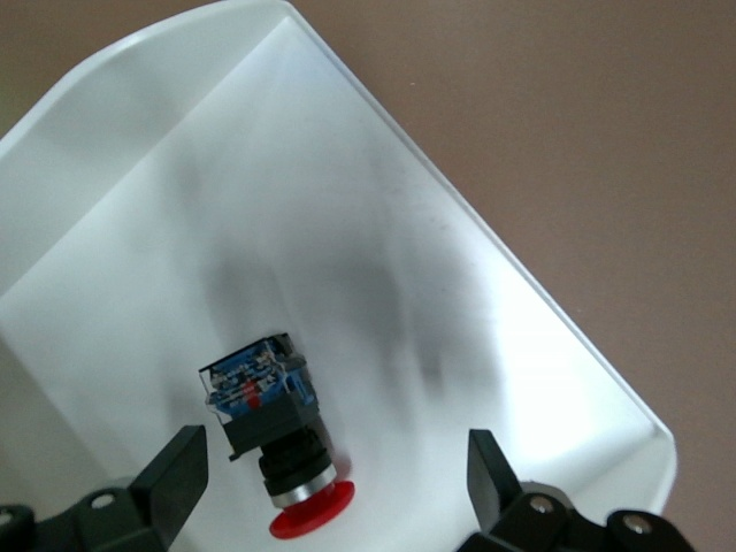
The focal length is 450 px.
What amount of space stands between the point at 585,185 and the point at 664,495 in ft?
0.41

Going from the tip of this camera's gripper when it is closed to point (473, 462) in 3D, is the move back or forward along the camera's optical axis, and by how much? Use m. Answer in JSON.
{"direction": "back", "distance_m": 0.026}

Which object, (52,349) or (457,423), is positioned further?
(52,349)

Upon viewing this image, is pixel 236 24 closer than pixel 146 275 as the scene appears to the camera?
Yes

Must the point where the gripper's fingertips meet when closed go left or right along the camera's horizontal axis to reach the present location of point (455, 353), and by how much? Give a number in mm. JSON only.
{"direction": "right", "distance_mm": 48}

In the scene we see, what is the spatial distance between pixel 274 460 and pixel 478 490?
3.36 inches

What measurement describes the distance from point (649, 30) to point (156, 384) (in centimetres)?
27.9

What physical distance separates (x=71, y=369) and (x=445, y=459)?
0.19 m

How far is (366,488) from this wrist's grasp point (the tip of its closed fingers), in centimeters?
5.3

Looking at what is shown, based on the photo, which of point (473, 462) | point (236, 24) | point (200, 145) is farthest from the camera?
point (200, 145)

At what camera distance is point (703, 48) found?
19.1 cm

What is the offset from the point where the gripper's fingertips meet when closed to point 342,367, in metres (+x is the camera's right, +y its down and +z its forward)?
(-0.002, -0.019, 0.038)

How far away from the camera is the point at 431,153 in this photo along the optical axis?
0.667 ft

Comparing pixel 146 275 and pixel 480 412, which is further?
pixel 146 275

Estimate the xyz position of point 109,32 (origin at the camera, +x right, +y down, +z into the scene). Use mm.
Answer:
(-140, -131, 236)

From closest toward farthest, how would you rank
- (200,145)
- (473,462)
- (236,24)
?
(473,462), (236,24), (200,145)

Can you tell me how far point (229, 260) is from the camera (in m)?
0.21

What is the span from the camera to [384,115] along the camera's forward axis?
7.65 inches

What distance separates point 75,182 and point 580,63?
0.23m

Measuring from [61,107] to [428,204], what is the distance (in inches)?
5.70

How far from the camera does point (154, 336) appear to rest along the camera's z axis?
0.705ft

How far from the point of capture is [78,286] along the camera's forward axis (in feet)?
0.72

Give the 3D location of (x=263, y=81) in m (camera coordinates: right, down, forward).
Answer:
(-0.049, -0.090, 0.203)

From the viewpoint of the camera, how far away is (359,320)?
200 millimetres

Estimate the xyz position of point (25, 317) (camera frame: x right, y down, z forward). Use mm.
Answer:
(-177, 21, 226)

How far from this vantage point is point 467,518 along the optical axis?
192 mm

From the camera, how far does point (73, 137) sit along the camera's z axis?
175 mm
